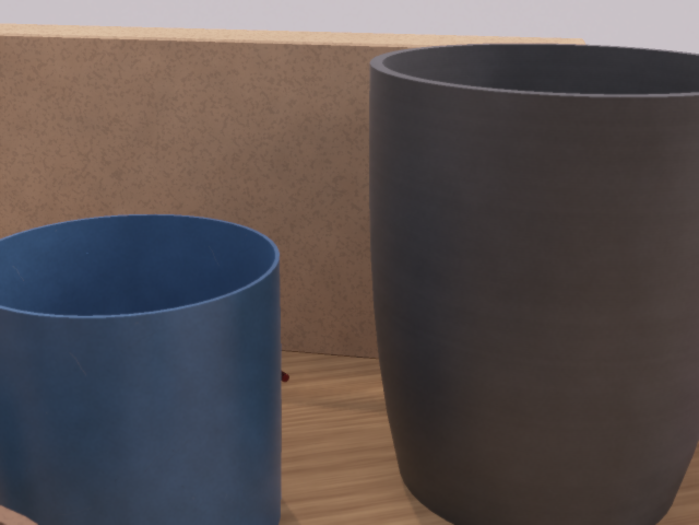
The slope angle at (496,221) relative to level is 89°.
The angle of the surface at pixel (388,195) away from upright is 1°.
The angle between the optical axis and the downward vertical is 71°.
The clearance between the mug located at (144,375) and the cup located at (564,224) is 25 millimetres.
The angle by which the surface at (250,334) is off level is 90°.
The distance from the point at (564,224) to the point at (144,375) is 93 millimetres.
